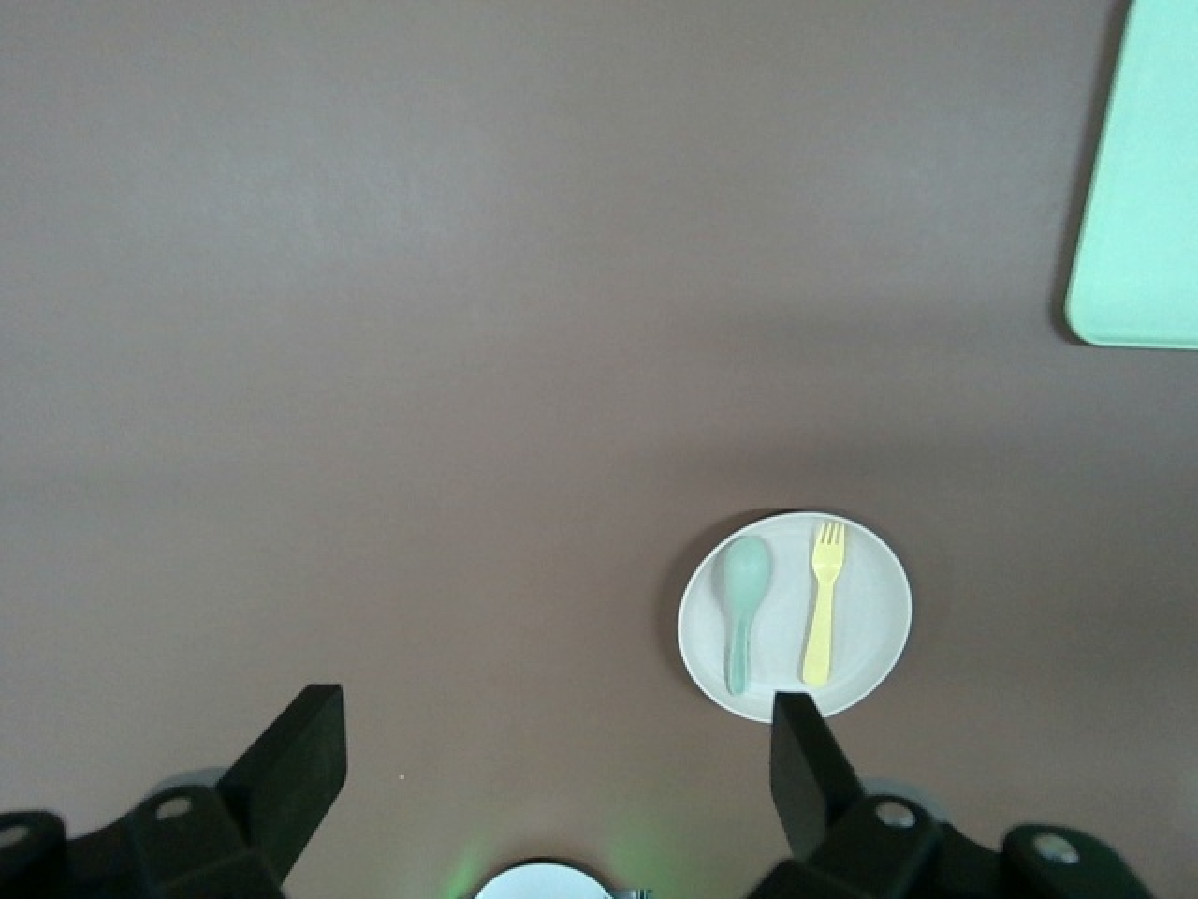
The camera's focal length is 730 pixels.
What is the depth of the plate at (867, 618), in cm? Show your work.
True size: about 20.2 cm
Edge pixels: (676, 626), (911, 605)
Size in the image = sqrt((911 - 676)^2 + (626 - 605)^2) = 236 px
Distance = focal length * true size / size in the image = 730 * 20.2 / 236 = 62.5 cm
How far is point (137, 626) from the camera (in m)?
0.622
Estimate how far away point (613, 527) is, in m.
0.609
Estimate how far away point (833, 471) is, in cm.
60.2
